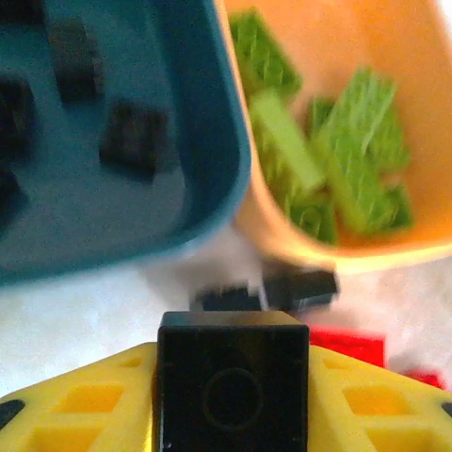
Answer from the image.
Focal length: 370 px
You point straight at the dark teal tub at 220,188 after moving 0.005 metres to the left and 0.012 metres up.
In the gripper's forward direction, the gap from the tips to the black brick at 231,300 measures 0.083 metres.
Along the tool axis, the dark teal tub at 220,188 sits beyond the tool tip by 0.098 metres.
